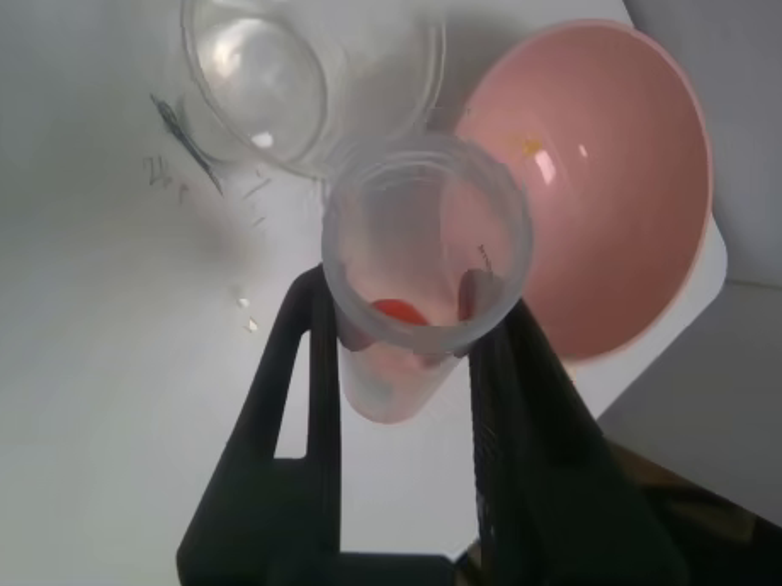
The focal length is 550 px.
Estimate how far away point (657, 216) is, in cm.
28.3
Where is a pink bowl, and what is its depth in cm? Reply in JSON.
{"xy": [583, 112], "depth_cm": 28.1}
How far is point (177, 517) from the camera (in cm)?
27.7
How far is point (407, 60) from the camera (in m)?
0.277
